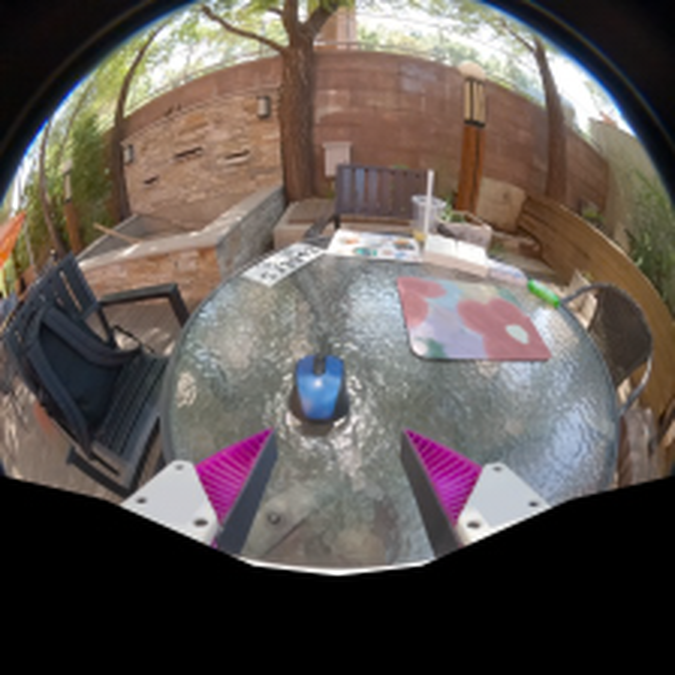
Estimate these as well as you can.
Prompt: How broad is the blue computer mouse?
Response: 0.054 m

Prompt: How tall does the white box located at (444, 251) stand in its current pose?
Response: 0.027 m

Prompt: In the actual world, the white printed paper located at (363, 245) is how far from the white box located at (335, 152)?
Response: 2.741 m

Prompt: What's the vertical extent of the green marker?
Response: 0.018 m

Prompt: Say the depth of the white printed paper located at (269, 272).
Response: 0.489 m

